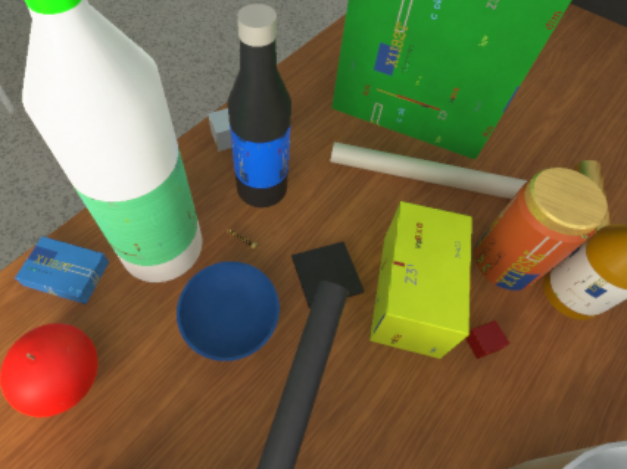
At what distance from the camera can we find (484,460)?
0.423m

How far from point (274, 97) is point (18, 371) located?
0.302m

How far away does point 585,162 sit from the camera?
56.2 centimetres

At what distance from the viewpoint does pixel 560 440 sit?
43.6cm

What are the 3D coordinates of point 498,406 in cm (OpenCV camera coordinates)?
(16.5, 15.3, 44.5)

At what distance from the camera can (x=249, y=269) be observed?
0.463m

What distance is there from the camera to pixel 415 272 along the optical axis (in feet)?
1.360

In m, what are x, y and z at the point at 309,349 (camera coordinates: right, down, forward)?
(-0.003, 0.075, 0.316)

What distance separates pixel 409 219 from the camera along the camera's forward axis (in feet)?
1.444

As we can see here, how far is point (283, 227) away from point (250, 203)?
0.046 metres

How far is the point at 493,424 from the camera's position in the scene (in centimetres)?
43.7

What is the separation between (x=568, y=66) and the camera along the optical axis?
680 mm

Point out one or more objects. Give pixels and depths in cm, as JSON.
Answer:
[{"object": "tile", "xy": [327, 268], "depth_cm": 48.8}, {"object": "jar", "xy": [540, 228], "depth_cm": 40.4}, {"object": "box", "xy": [424, 281], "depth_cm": 41.1}]

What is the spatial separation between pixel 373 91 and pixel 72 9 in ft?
1.263
